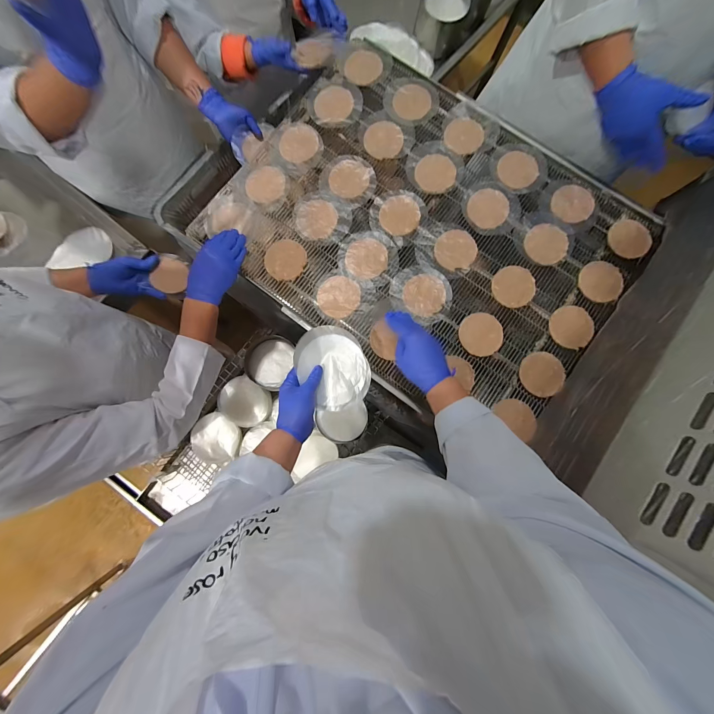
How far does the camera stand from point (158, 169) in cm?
82.3

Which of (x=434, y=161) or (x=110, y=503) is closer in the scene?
(x=434, y=161)

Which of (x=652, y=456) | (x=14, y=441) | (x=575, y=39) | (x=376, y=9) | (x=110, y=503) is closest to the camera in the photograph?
(x=652, y=456)

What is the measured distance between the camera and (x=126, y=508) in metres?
1.516

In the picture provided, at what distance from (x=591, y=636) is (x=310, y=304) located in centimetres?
55.9

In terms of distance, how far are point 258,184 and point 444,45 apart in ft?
2.744

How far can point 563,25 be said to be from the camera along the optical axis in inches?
20.18

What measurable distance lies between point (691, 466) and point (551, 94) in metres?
0.778

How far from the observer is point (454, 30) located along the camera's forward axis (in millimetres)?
920

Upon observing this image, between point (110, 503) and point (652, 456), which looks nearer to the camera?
point (652, 456)

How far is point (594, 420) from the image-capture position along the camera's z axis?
1.402ft

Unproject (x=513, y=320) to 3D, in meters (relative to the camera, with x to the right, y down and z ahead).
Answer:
(0.313, -0.073, 0.599)

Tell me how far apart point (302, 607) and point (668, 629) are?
187 millimetres

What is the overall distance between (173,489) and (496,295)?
0.965 metres

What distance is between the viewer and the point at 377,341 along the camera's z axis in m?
0.589

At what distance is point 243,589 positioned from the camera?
154 mm

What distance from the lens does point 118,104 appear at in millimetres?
668

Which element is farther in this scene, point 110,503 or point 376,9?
point 110,503

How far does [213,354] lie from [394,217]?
0.459 m

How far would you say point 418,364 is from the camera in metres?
0.507

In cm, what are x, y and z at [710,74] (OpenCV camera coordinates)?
(60.6, -48.4, 51.4)

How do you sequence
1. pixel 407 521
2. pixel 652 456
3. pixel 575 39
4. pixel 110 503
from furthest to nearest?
pixel 110 503, pixel 575 39, pixel 652 456, pixel 407 521

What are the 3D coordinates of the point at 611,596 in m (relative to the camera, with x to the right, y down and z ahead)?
(0.144, 0.136, 0.170)
